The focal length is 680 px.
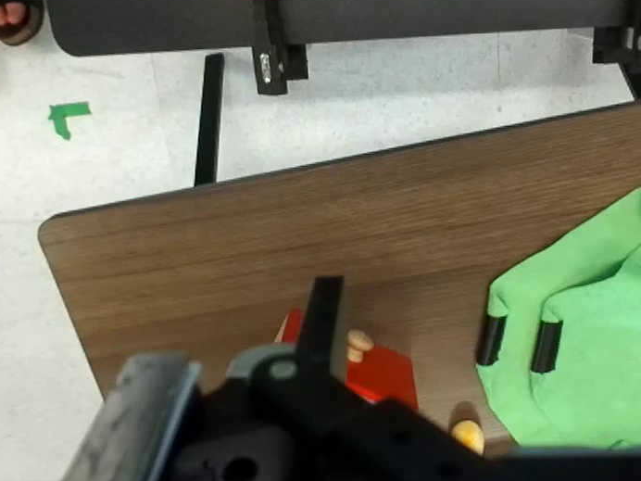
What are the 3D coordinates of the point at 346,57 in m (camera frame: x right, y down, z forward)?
(0.046, -0.308, 1.144)

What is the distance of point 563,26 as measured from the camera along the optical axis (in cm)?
46.4

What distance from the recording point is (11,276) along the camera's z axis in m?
1.383

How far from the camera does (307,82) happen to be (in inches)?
45.94

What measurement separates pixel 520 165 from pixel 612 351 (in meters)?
0.186

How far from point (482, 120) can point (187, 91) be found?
1.663 ft

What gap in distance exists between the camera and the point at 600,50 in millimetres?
500

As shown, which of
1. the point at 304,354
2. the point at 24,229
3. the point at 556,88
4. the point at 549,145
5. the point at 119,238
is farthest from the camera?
the point at 24,229

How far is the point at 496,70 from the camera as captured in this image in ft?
3.671

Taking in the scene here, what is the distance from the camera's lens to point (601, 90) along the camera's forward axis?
1.105 metres

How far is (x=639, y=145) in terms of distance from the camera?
1.631 feet

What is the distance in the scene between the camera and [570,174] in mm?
514

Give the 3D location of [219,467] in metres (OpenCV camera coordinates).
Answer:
(-0.016, 0.037, 0.115)

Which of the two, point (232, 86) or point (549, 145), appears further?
point (232, 86)

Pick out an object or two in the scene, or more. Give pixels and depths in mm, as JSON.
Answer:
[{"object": "black perforated bench", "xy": [457, 10], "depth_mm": 473}]

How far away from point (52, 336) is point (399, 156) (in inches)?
43.18

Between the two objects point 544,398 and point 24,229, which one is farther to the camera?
point 24,229

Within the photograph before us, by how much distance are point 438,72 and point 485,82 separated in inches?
3.26
